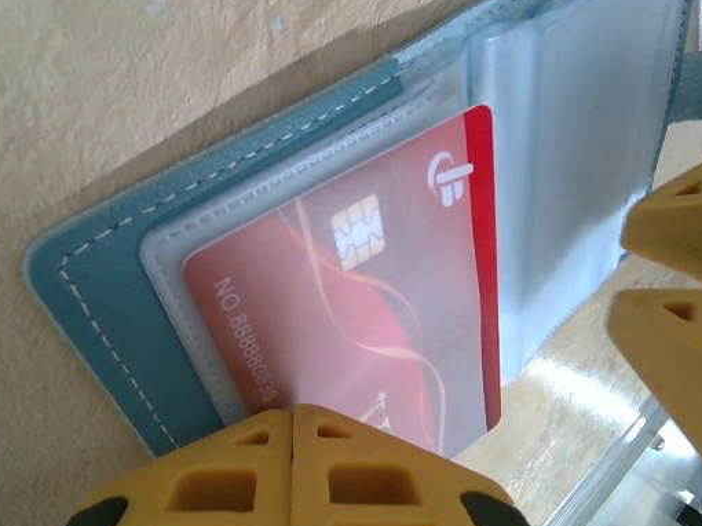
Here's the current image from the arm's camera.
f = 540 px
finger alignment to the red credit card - 1.0 centimeters right and 2.2 centimeters up
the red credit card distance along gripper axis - 0.7 centimeters
